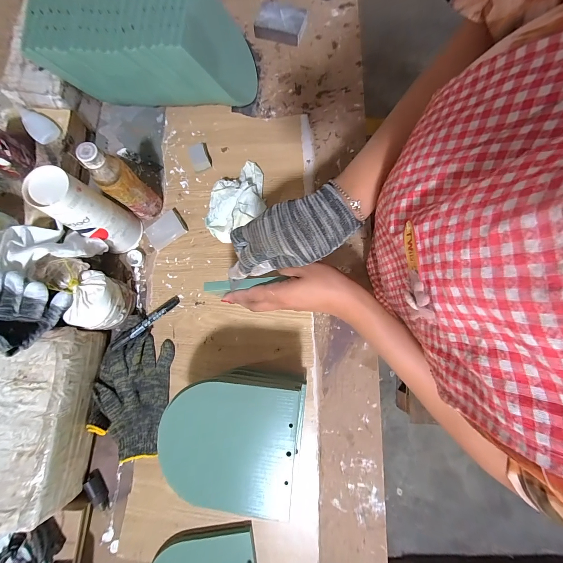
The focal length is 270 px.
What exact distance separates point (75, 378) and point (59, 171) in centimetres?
29.8

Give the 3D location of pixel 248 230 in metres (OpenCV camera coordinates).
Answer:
(-0.036, -0.056, 0.293)

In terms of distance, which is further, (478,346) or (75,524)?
(75,524)

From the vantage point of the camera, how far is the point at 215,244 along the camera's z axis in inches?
19.99

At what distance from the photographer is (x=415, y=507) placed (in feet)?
4.10

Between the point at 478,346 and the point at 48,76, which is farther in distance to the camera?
the point at 48,76

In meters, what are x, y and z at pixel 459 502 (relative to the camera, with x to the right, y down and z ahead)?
(0.871, 1.078, 1.308)

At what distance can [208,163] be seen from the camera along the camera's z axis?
523 mm

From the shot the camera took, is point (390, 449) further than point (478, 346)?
Yes

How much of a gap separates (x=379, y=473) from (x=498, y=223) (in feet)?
1.47

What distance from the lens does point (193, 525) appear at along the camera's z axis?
0.43 meters

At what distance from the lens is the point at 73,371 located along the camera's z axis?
15.79 inches

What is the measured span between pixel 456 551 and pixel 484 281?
1771mm

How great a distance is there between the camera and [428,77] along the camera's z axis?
10.53 inches

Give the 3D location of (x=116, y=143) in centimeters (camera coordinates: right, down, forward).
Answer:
(-34.7, -29.0, 56.5)

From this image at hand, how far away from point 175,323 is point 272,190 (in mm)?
311

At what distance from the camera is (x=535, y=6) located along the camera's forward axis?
198 millimetres

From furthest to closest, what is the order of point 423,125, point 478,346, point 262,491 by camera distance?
point 262,491 > point 423,125 > point 478,346

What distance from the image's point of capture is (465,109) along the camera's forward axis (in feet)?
0.56

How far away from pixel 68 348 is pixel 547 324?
0.52 m

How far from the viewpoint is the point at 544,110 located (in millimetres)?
139

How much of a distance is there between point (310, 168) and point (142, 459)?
0.59 m

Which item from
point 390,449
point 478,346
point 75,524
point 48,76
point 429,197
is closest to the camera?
point 478,346
